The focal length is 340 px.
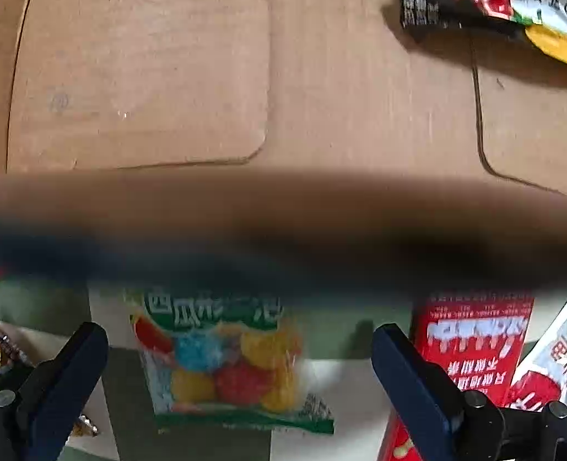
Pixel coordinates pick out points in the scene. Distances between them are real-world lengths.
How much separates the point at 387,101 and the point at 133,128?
0.285 feet

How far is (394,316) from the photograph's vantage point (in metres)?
0.108

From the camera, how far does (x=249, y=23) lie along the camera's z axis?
0.102 m

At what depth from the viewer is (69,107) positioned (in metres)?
0.106

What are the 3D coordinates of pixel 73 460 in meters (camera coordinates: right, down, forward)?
(-0.101, 0.117, 0.118)

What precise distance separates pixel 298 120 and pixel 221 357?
81 millimetres

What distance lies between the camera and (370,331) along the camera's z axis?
10.8 cm

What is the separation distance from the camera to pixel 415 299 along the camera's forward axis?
0.108m

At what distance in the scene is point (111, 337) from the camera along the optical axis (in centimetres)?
11.0

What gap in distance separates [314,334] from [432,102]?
0.288ft

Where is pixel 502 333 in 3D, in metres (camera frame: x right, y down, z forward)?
(0.086, 0.039, 0.108)

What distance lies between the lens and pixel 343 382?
0.358 ft

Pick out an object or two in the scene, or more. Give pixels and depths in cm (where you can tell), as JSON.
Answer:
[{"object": "cardboard box", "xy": [142, 22]}, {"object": "glossy candy bag", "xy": [230, 369], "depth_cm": 10.7}, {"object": "red flat packet", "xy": [456, 369], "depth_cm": 10.8}]

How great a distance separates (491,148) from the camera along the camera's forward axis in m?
0.105

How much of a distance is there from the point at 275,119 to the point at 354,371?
88 millimetres
